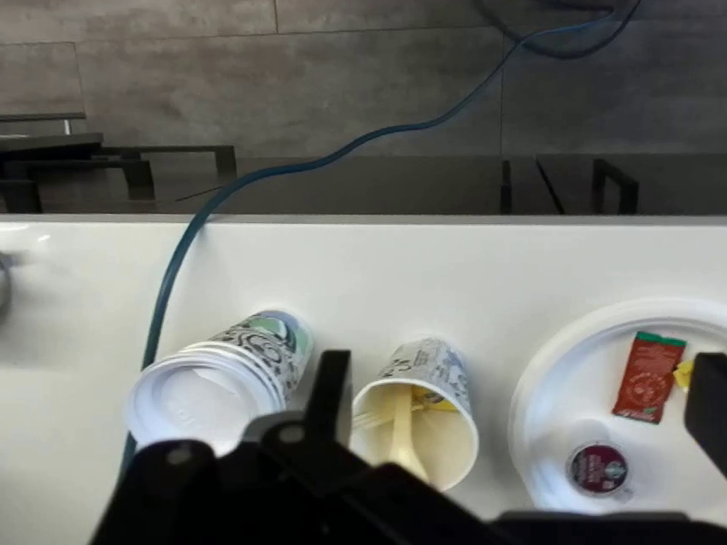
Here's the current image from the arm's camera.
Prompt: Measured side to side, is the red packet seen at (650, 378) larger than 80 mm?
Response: No

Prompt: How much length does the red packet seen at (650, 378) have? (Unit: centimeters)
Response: Approximately 6.7 cm

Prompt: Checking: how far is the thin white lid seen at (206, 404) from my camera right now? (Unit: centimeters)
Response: Approximately 40.1 cm

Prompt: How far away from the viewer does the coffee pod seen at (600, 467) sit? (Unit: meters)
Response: Approximately 0.455 m

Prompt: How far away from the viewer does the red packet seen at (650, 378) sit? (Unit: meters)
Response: Approximately 0.472 m

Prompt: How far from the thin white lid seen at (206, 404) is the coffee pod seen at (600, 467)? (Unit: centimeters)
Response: Approximately 28.0 cm

